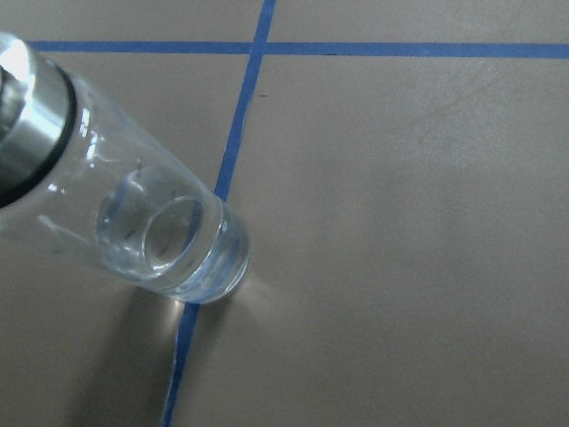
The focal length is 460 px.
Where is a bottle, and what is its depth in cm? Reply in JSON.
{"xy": [75, 184], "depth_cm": 13.8}
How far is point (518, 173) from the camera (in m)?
0.250
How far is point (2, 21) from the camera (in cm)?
39.3
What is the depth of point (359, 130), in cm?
28.0
